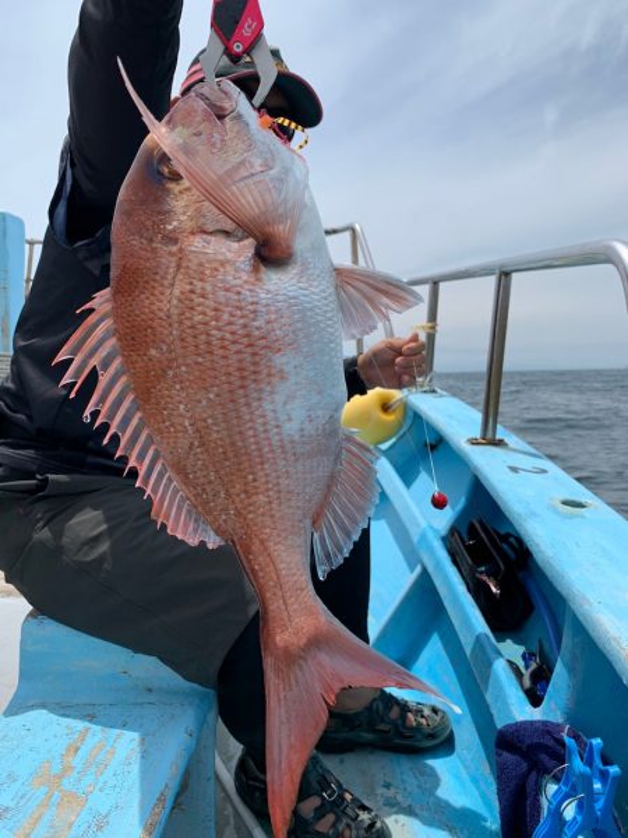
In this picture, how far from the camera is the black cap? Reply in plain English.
Somewhere near 1.5 meters.
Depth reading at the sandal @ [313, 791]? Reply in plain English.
Close to 1.4 meters.
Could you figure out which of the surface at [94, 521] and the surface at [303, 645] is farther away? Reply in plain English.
The surface at [94, 521] is the more distant one.
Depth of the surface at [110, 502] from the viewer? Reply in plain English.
It's roughly 1.4 meters from the lens.
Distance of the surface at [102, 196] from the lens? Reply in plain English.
It's about 1.4 meters away.
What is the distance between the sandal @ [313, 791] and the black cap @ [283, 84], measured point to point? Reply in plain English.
Around 1.1 meters.
